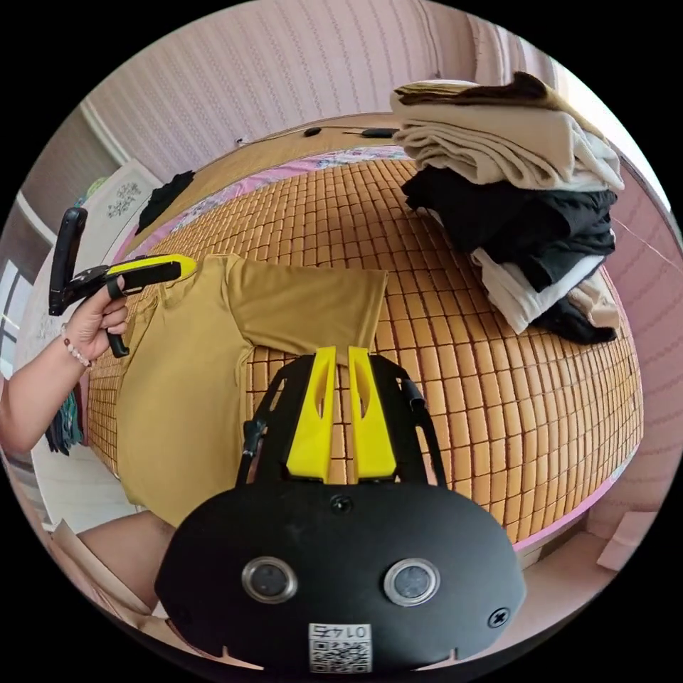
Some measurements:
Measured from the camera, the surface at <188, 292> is 335 millimetres away.
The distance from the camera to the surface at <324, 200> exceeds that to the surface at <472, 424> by 159 millimetres.
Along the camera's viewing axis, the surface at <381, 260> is 264 millimetres out.
